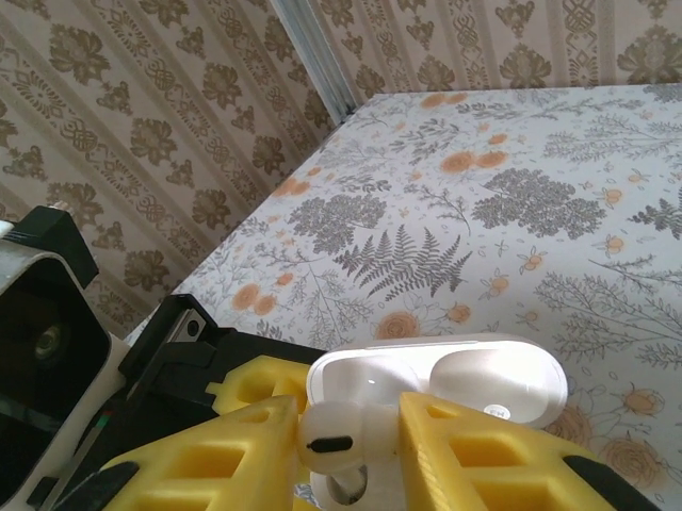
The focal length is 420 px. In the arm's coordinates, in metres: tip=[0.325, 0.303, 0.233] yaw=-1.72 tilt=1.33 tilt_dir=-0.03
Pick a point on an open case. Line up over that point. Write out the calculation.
Open case: at (448, 378)
Where the gripper would land: (349, 413)
Error right in the picture ≈ 0.022 m
Error up in the picture ≈ 0.006 m
Picture right, in the arm's axes = (cos(yaw), sin(yaw)) = (cos(-1.72), sin(-1.72)) = (-0.149, -0.989)
Picture up, in the arm's axes = (-sin(yaw), cos(yaw)) = (0.989, -0.149)
Move = error right × picture right + error up × picture up = 0.022 × (-0.149, -0.989) + 0.006 × (0.989, -0.149) = (0.003, -0.023) m
New position = tip + move = (0.325, 0.303) + (0.003, -0.023) = (0.328, 0.280) m
Length of the move = √(0.003² + (-0.023)²) = 0.023 m
Lined up already (within 0.02 m)? 0.023 ≥ 0.02, so no
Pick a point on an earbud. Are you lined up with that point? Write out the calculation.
Earbud: at (330, 437)
Where the gripper would land: (349, 413)
Error right in the picture ≈ -0.001 m
Error up in the picture ≈ -0.008 m
Picture right, in the arm's axes = (cos(yaw), sin(yaw)) = (cos(-1.72), sin(-1.72)) = (-0.149, -0.989)
Picture up, in the arm's axes = (-sin(yaw), cos(yaw)) = (0.989, -0.149)
Move = error right × picture right + error up × picture up = -0.001 × (-0.149, -0.989) + (-0.008) × (0.989, -0.149) = (-0.008, 0.002) m
New position = tip + move = (0.325, 0.303) + (-0.008, 0.002) = (0.317, 0.305) m
Length of the move = √((-0.008)² + 0.002²) = 0.008 m
Lined up (within 0.02 m)? 0.008 < 0.02, so yes
